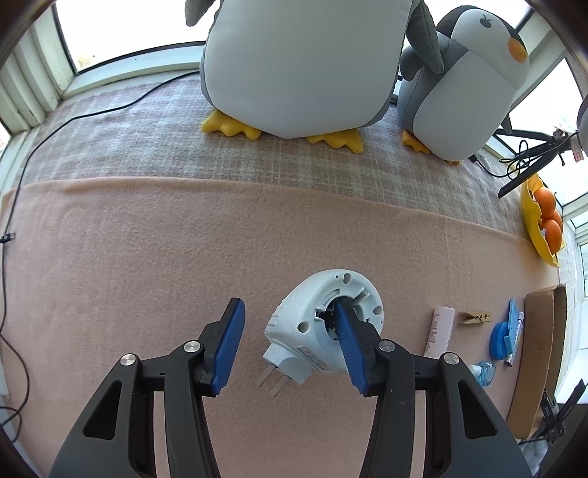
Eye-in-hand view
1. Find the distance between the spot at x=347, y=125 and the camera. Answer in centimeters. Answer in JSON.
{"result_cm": 17.8}
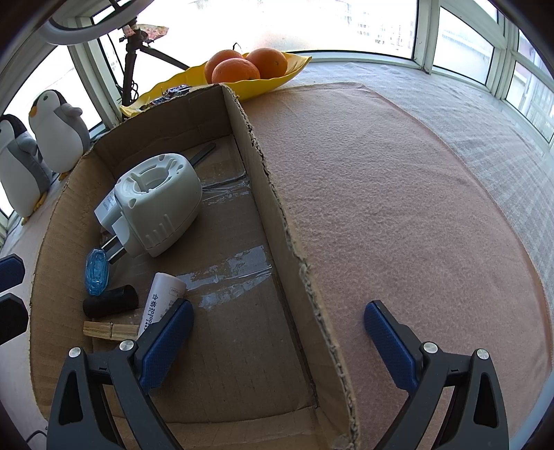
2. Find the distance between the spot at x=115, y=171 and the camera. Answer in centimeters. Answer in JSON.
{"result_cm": 18.4}
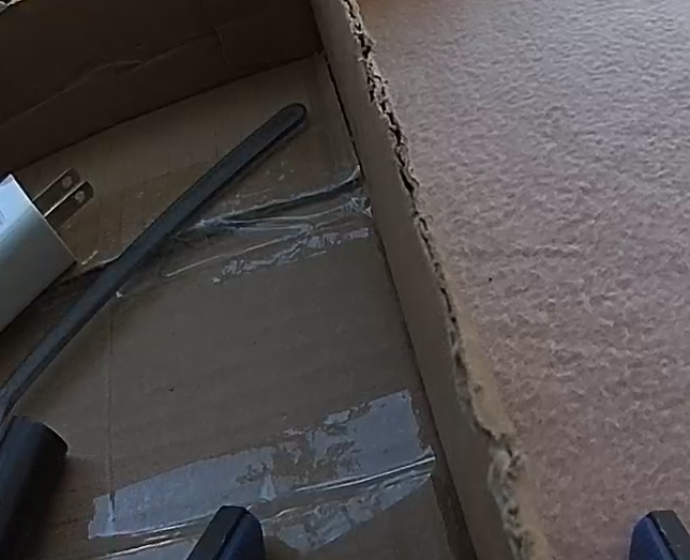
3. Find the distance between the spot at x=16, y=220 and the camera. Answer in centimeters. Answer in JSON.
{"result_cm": 16.9}
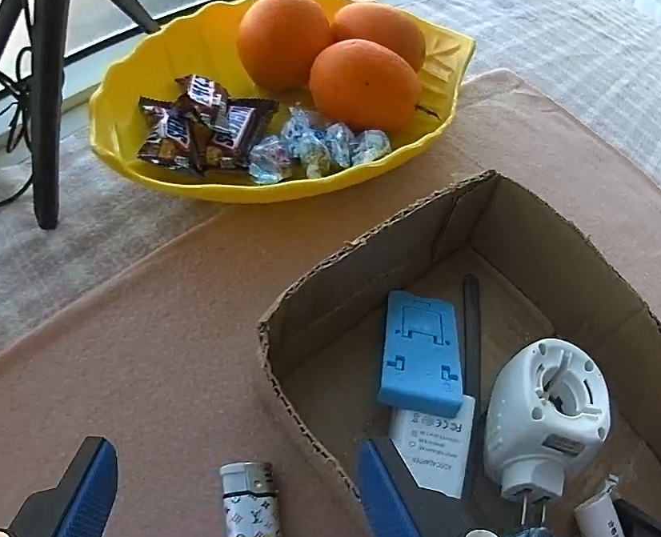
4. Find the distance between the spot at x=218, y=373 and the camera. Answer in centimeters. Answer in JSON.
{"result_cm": 23.1}
